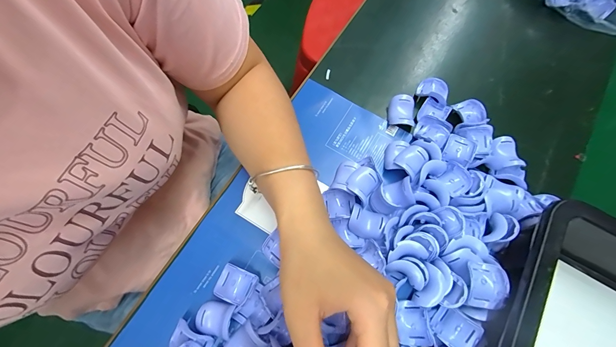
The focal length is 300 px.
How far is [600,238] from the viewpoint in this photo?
0.838ft

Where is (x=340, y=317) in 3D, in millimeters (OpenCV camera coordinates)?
(30, 131, 273)

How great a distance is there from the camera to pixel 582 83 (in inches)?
15.54

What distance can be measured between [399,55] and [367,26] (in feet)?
0.199

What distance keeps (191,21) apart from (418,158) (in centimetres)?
25.0

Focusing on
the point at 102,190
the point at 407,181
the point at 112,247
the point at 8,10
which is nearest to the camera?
the point at 8,10

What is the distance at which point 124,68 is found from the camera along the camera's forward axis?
7.61 inches

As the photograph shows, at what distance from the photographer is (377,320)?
177mm

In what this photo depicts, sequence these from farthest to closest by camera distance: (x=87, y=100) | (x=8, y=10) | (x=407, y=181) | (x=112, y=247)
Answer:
1. (x=112, y=247)
2. (x=407, y=181)
3. (x=87, y=100)
4. (x=8, y=10)

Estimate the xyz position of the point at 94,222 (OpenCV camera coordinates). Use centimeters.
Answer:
(-16.1, 3.7, 22.5)

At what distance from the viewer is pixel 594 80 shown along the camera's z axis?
1.286 ft

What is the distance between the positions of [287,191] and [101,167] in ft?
0.433

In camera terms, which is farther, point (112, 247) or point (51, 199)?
point (112, 247)

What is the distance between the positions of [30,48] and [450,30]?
44.4cm

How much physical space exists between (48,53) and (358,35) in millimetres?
340

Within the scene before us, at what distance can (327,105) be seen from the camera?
1.202ft

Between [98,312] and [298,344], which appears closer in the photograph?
[298,344]

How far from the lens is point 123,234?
1.141ft

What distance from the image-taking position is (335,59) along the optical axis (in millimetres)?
391

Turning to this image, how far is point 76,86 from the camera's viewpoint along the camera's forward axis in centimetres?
17.3

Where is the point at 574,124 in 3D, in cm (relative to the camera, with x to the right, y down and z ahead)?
(33.0, -6.1, 36.9)

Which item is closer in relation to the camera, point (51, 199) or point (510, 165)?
point (51, 199)

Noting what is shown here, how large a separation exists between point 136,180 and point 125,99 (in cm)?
6.2
